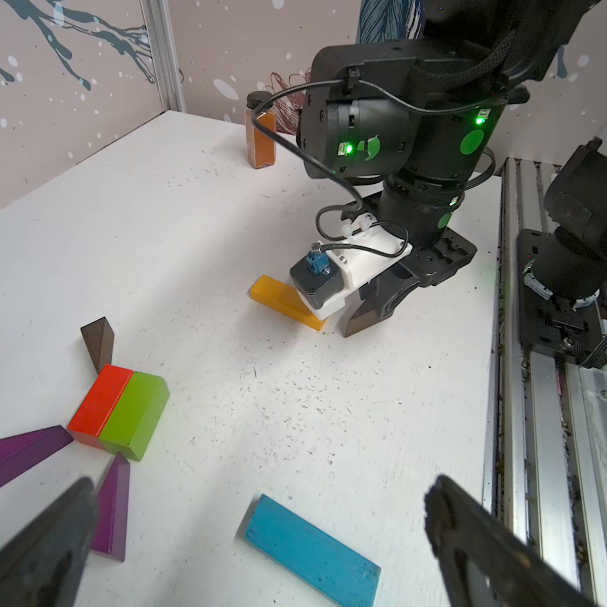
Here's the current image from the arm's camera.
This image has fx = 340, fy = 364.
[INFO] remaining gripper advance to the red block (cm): 14.1
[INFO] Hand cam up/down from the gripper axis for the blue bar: down
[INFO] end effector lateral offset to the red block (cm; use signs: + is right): -14.2
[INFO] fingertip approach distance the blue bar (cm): 6.4
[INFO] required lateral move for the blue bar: right
